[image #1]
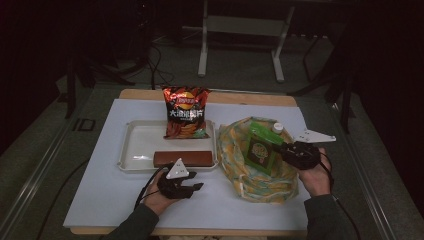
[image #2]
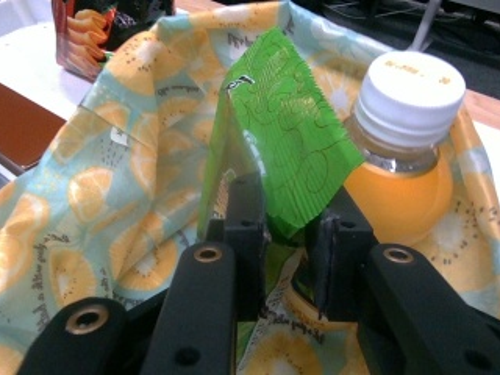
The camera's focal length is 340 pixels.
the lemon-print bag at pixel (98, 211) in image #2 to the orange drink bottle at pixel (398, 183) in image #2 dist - 13.5 cm
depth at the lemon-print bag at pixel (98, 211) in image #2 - 16.6 cm
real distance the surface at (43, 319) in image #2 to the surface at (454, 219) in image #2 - 17.8 cm
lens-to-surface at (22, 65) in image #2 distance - 39.8 cm
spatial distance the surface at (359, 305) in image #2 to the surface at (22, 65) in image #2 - 46.9 cm
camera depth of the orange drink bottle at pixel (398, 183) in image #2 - 11.7 cm
